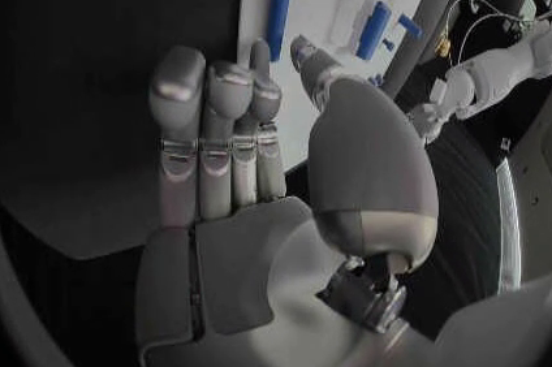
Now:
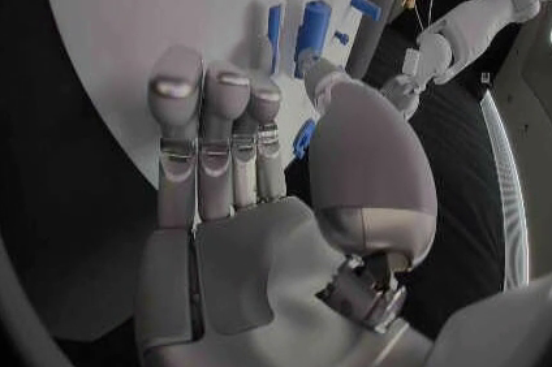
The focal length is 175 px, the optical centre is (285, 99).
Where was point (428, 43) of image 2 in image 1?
[455, 78]
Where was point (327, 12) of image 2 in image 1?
[387, 14]
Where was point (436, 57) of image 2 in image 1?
[461, 93]
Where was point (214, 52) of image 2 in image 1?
[317, 5]
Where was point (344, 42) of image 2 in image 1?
[390, 48]
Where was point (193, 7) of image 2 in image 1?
out of view
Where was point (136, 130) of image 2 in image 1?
[252, 31]
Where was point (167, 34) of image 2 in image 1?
out of view
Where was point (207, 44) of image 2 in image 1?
out of view
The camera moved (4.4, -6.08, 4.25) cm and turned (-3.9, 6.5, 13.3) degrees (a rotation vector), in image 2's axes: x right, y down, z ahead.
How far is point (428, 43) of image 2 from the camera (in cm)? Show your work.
Match in image 1: (455, 78)
Lens distortion: too large to triangulate
Depth by eye ≈ 30.8 cm
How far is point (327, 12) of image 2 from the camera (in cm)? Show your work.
Match in image 1: (387, 14)
Lens distortion: too large to triangulate
Depth by eye ≈ 13.8 cm
